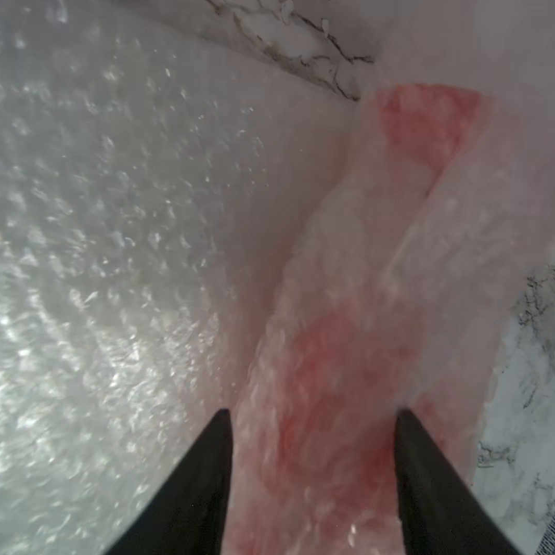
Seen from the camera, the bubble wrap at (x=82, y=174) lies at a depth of 4.8 inches.
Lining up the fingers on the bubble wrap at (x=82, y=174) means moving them 3.2 inches left and 2.0 inches up.
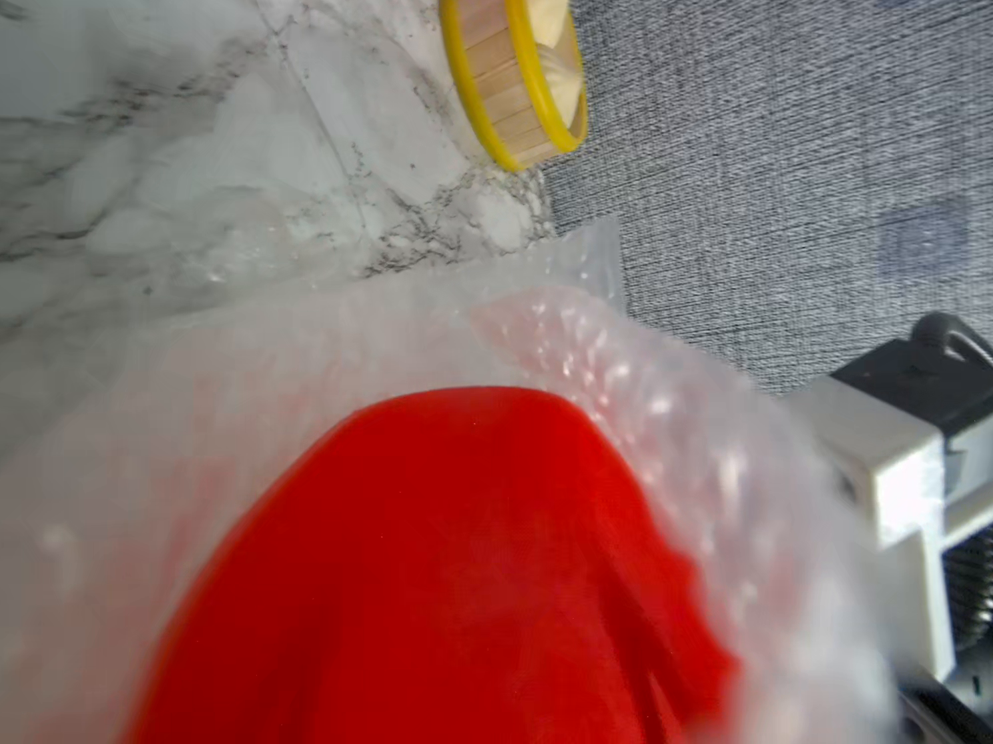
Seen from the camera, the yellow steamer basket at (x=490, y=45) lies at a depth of 12.6 inches.
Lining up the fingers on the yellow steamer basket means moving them 0.8 inches right and 5.0 inches up.
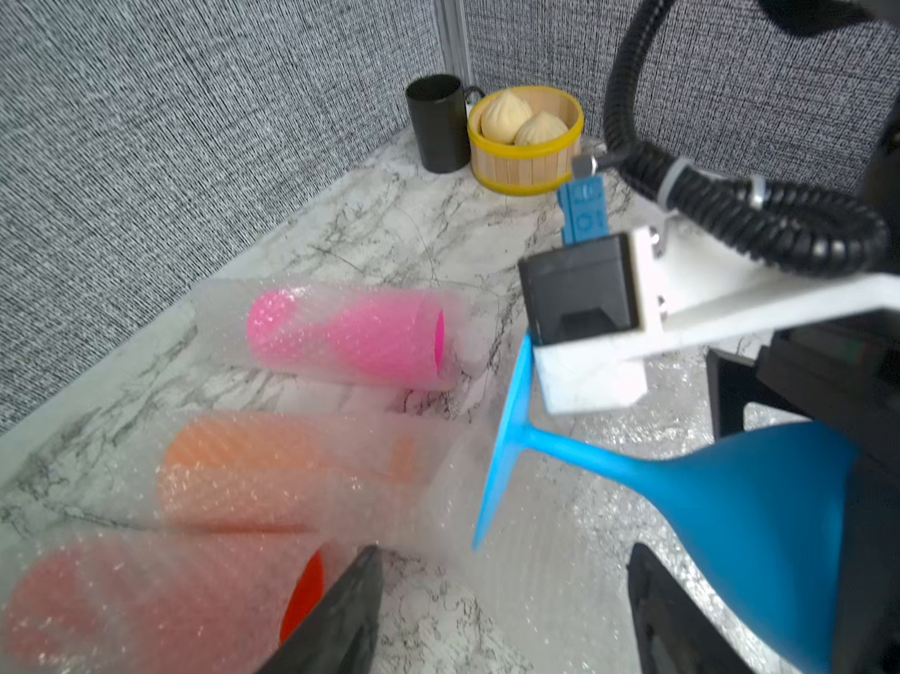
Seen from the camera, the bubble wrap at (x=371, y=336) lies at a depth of 12.8 inches.
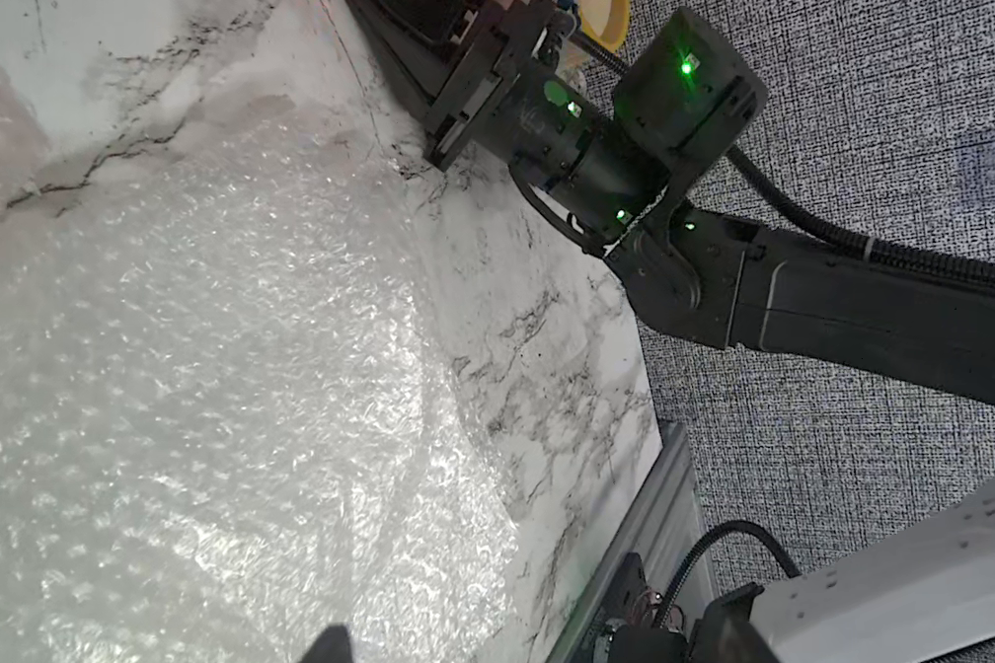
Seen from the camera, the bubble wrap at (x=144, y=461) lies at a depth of 9.0 inches.
